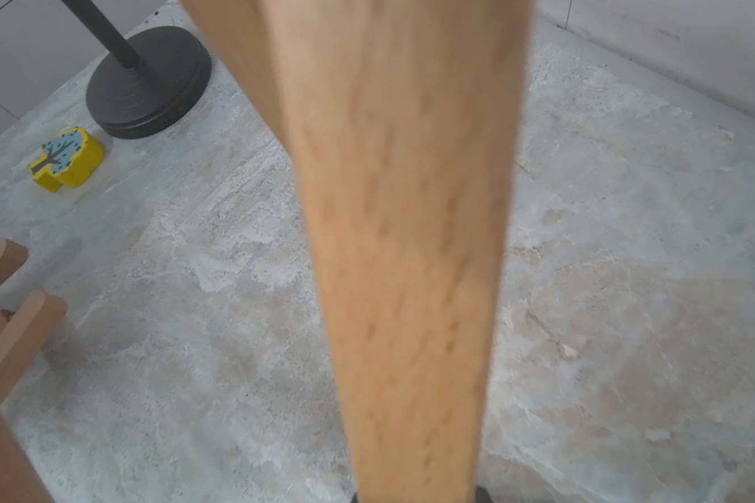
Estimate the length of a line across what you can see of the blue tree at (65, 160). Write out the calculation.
Actual size: about 6.0 cm
Opposite edges: (42, 187), (89, 134)
Size in the image = sqrt((89 - 42)^2 + (187 - 134)^2) = 71 px
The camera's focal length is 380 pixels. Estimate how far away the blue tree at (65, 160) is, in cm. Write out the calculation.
Distance from the camera = focal length * actual size / size in the image = 380 * 6.0 / 71 = 32.1 cm
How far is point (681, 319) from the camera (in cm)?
20.9
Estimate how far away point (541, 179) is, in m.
0.256
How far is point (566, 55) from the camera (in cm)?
29.1
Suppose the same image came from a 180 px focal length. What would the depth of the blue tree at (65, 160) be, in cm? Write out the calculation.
Distance from the camera = focal length * actual size / size in the image = 180 * 6.0 / 71 = 15.2 cm
